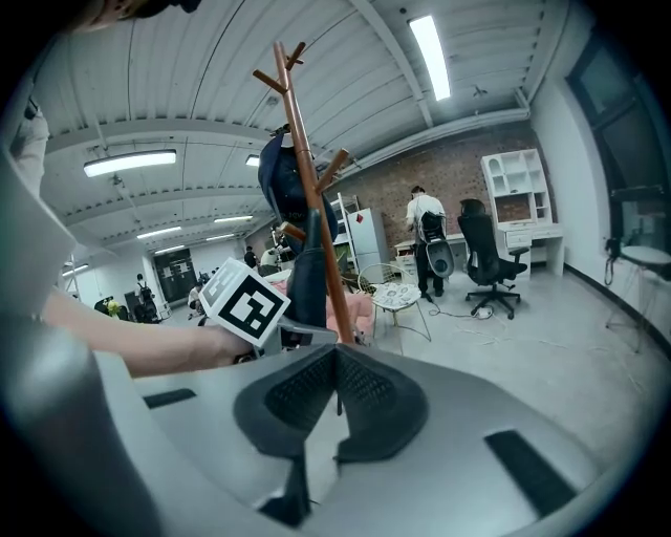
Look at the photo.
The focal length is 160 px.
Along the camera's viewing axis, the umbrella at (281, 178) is 0.27 meters out.
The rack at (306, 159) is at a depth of 0.27 meters.
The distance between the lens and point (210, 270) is 4.04 meters.
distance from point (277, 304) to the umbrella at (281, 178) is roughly 0.24 meters
